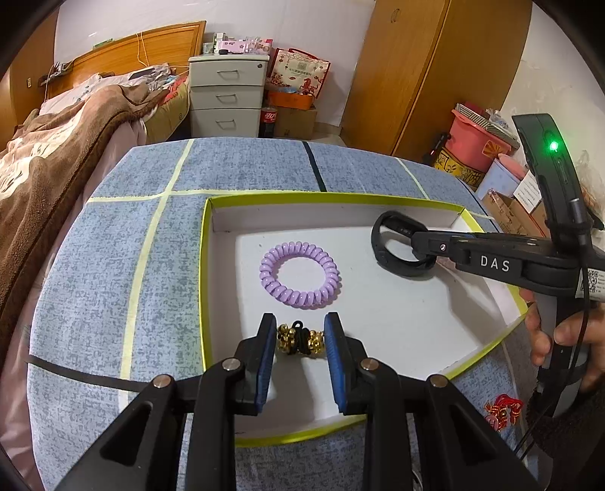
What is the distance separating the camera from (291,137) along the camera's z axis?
1.417 metres

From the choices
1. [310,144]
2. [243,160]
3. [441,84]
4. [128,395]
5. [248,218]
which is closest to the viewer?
[128,395]

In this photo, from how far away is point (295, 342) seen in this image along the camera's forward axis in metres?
0.121

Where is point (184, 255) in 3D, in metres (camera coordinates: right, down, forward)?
(-0.082, -0.003, 0.154)

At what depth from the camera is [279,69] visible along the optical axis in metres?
1.059

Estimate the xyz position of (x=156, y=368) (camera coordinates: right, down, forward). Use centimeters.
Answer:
(-8.0, 6.1, 10.3)

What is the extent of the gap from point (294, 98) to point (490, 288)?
145.4 cm

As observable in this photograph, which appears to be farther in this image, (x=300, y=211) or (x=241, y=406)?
(x=300, y=211)

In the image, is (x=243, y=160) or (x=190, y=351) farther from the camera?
(x=243, y=160)

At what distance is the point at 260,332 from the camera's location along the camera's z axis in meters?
0.096

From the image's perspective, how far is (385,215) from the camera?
192mm

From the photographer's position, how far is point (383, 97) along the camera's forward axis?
3.051ft

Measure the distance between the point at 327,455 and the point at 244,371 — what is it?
0.078m

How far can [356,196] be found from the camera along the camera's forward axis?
0.604ft

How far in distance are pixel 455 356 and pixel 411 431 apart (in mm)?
70

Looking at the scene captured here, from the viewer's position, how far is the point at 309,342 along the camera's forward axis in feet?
0.399

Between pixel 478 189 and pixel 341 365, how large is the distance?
1.154m

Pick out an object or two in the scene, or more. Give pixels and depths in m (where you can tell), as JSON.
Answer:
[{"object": "purple coil hair tie", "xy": [300, 276]}, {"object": "gold bead hair tie", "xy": [301, 339]}, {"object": "white tray", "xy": [397, 325], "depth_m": 0.150}]
